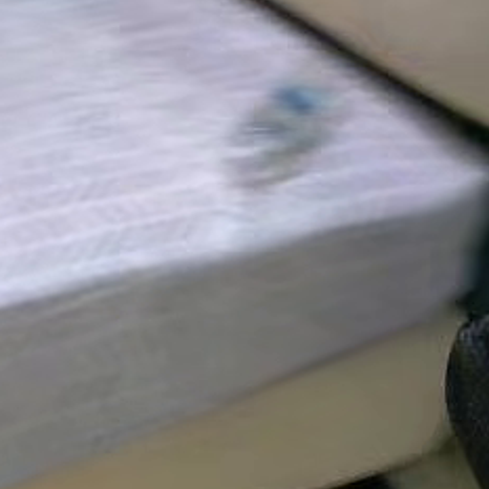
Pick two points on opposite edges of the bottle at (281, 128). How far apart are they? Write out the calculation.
Real size: about 6.8 cm
Edges: (260, 106), (308, 156)
Apparent size = sqrt((308 - 260)^2 + (156 - 106)^2) = 69 px
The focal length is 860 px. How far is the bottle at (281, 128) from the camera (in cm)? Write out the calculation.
Distance from the camera = focal length * real size / apparent size = 860 * 6.8 / 69 = 84.8 cm
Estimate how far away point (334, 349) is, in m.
0.833
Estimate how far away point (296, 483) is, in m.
0.931
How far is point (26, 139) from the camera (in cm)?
85.6
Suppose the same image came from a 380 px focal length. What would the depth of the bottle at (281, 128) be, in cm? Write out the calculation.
Distance from the camera = focal length * real size / apparent size = 380 * 6.8 / 69 = 37.4 cm
